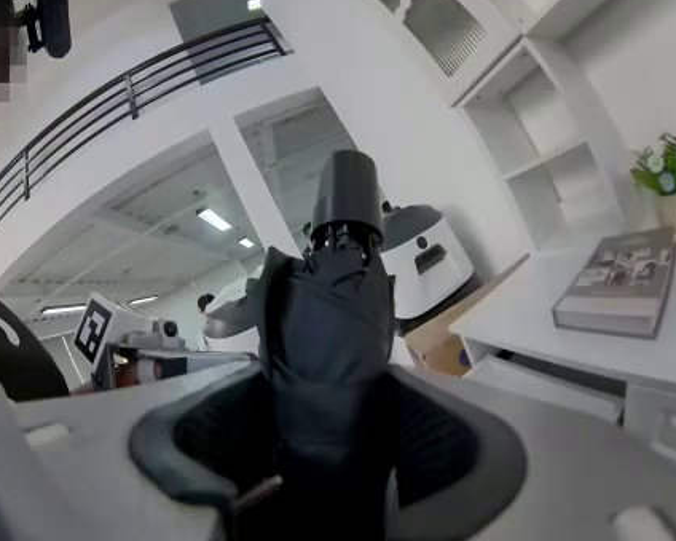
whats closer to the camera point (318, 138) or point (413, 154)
Point (413, 154).
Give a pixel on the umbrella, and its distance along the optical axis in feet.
(329, 334), 0.3 feet
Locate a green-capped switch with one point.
The camera can't see the green-capped switch from here.
